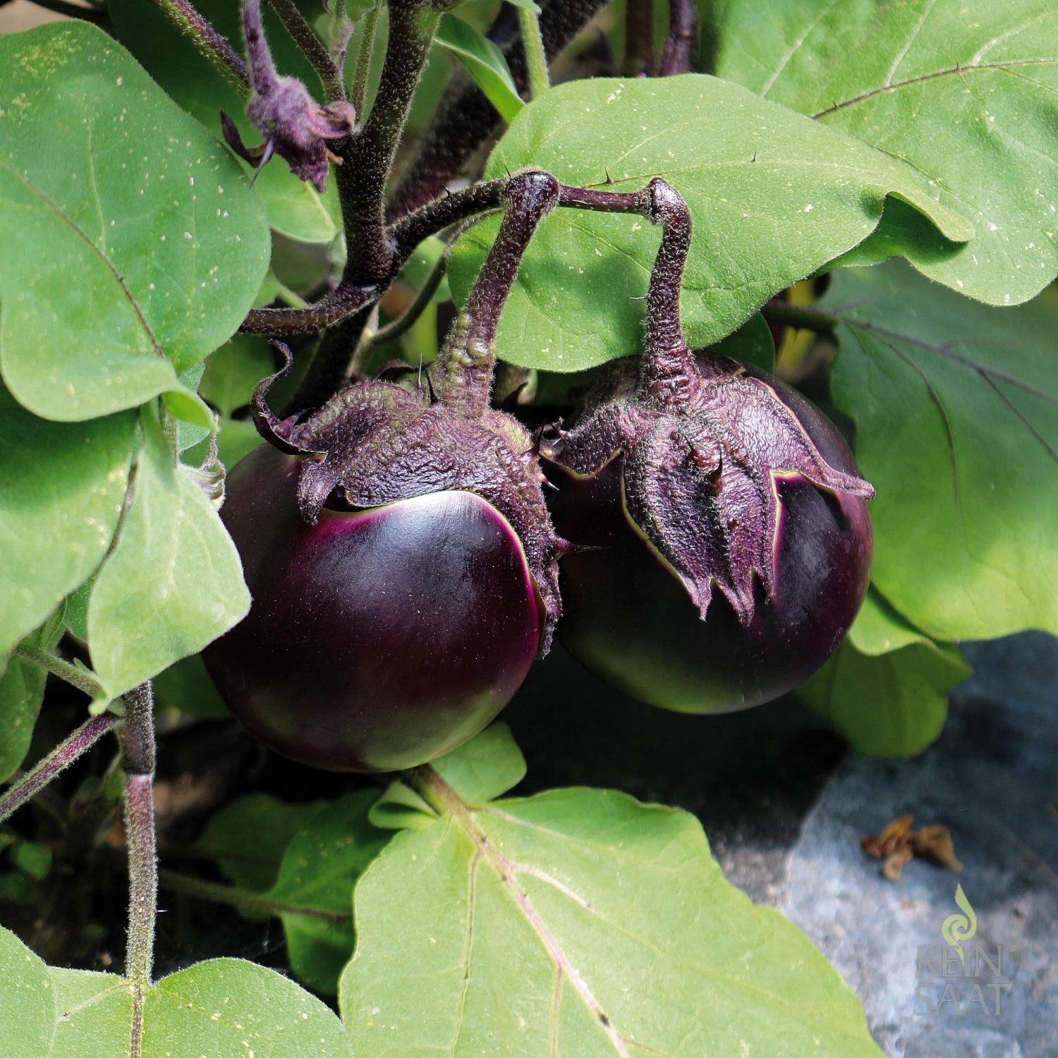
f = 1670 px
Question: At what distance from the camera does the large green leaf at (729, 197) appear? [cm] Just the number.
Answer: 51.0

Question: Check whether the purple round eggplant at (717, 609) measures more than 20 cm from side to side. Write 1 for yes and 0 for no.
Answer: 0

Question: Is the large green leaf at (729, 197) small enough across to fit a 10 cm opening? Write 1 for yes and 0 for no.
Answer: 1

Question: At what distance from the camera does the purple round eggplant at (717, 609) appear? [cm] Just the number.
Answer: 50.3

